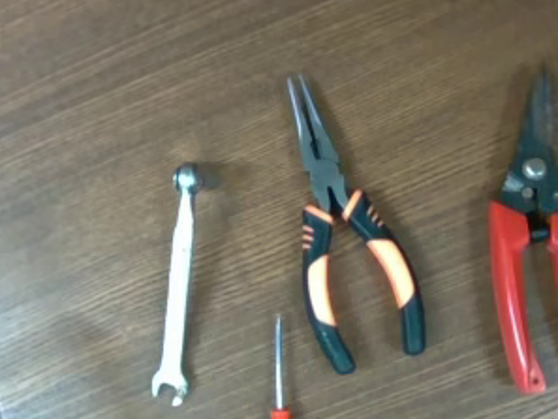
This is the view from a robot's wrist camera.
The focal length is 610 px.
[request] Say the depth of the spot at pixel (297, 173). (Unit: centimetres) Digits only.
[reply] 34.9
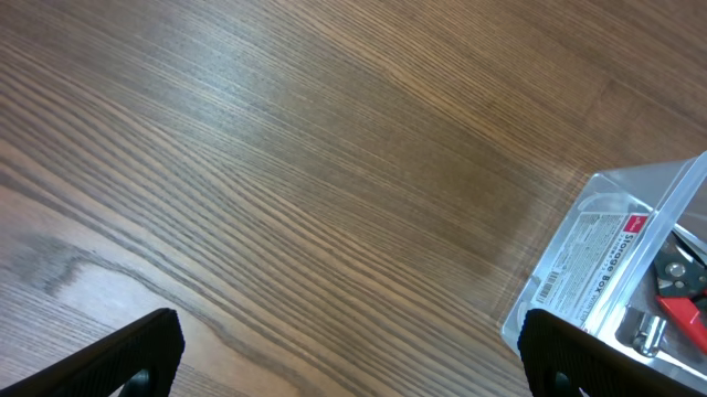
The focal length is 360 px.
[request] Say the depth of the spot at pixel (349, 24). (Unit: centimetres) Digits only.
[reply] 27.6
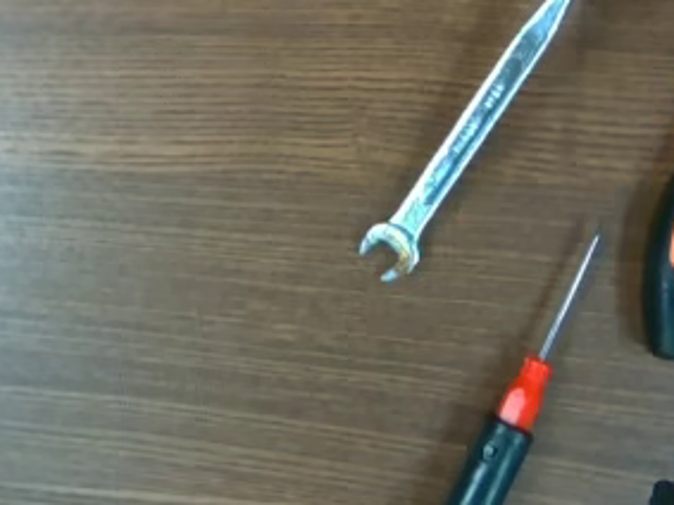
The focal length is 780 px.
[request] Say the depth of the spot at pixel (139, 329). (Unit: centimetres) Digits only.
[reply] 28.1
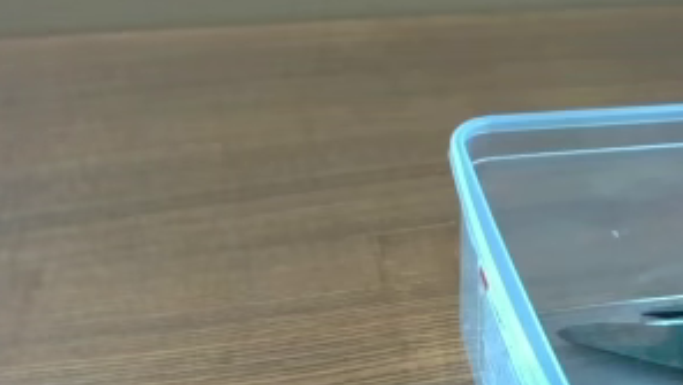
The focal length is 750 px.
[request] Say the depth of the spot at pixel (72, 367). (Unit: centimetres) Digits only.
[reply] 32.0
